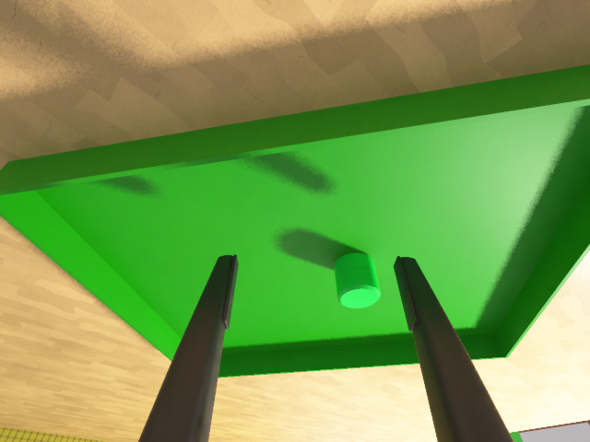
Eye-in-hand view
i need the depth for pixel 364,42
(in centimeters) Approx. 10.8 cm
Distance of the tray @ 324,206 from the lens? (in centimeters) Approx. 15.9 cm
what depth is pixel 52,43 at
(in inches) Approx. 4.3 in
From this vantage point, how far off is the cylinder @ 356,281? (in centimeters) Approx. 17.0 cm
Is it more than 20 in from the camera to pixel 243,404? No
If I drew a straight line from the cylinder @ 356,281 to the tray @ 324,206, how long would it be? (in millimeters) Approx. 44 mm
